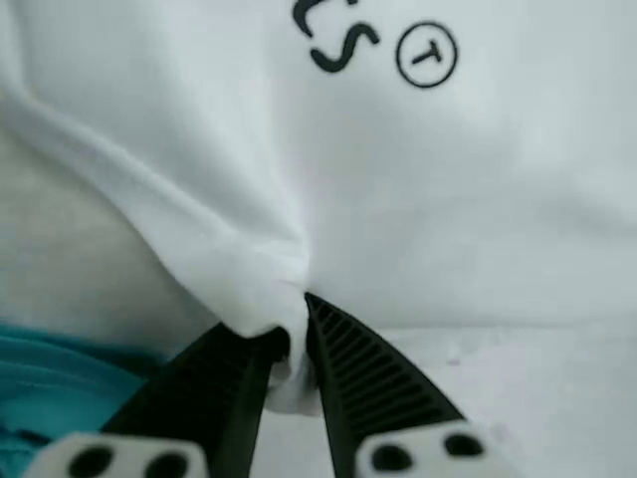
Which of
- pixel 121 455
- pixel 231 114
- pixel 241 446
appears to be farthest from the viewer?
pixel 231 114

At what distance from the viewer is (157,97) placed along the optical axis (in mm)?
120

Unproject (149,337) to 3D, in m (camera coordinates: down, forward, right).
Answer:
(0.028, 0.128, -0.048)

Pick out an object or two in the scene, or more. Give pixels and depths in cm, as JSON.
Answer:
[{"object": "white shirt", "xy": [398, 178], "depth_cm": 13.4}]

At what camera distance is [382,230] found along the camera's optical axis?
0.458 ft

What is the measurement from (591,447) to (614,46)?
119 millimetres

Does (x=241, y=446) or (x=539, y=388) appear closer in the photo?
(x=241, y=446)

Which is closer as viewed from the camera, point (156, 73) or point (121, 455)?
point (121, 455)

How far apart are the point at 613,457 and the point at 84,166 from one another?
183 millimetres

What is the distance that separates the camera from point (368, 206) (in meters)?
0.138

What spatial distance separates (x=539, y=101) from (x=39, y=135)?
13.7 centimetres

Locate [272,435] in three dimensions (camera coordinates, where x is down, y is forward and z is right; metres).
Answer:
(0.061, 0.141, -0.014)

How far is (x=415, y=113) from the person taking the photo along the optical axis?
127mm

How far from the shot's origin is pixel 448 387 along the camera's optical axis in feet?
0.472

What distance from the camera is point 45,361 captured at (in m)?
0.124

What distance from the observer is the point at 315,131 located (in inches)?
5.16

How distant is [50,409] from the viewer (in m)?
0.130

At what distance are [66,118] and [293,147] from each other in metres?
0.061
